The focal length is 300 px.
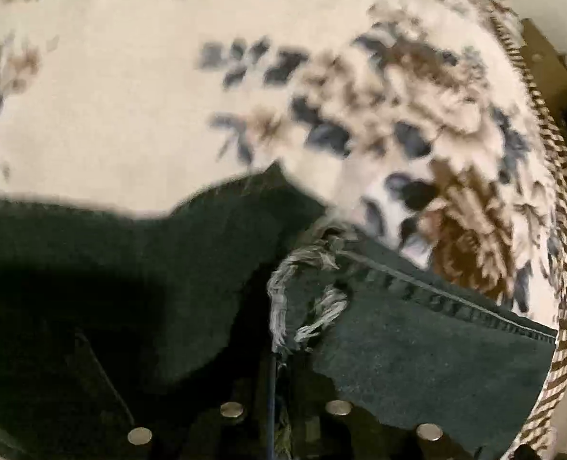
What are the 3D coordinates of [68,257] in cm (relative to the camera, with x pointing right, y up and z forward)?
(-10.5, -1.0, 11.5)

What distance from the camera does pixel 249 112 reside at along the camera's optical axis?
0.606ft

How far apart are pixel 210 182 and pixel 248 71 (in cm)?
9.8

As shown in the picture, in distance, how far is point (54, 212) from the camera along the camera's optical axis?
0.379 feet

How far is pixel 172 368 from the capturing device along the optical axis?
12.2 cm

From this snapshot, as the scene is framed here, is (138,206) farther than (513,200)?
No

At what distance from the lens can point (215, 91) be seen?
182 millimetres

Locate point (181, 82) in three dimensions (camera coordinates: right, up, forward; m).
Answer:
(-0.069, 0.105, 0.177)

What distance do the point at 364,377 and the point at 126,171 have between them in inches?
7.24

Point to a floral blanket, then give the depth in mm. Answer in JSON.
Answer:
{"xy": [130, 115], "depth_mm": 160}

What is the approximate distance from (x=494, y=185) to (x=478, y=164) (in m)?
0.030

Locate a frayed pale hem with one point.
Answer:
(278, 307)

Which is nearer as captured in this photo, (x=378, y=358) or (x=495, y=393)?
(x=378, y=358)

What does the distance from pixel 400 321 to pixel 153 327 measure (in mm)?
138

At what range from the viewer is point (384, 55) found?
0.837 ft

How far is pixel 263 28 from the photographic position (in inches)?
8.44

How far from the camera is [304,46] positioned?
0.221 m

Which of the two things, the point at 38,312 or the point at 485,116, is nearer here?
the point at 38,312

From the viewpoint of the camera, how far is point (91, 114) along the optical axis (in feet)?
0.500
